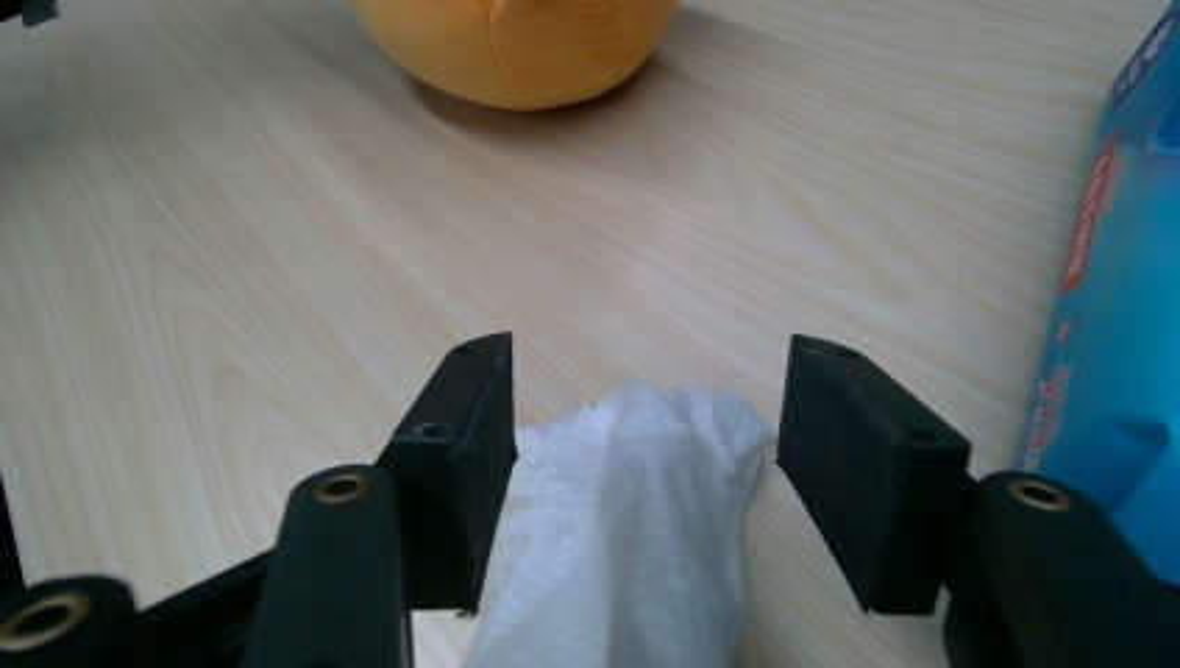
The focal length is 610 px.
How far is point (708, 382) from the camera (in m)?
0.173
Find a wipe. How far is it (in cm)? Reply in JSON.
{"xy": [613, 588], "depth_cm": 10.8}
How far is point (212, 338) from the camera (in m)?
0.213
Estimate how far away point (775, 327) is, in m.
0.181
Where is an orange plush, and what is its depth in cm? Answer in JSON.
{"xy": [519, 54], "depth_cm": 21.0}
